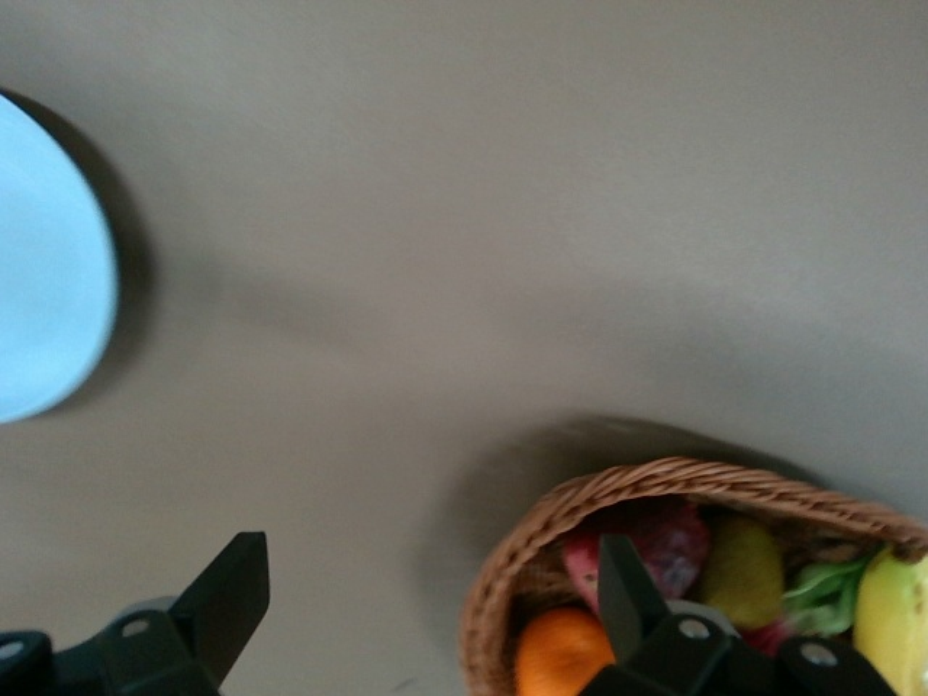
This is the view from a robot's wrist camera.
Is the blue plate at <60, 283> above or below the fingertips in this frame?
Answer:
Above.
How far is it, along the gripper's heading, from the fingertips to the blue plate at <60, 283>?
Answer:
17.0 cm.
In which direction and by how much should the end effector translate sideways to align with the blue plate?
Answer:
Left: 22.9 cm.
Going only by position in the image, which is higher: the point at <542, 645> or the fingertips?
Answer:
The fingertips.
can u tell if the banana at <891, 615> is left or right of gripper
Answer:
Right.
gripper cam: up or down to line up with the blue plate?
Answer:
Up.
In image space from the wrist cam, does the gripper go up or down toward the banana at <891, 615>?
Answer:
Down.
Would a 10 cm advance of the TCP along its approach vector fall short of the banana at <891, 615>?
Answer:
Yes.
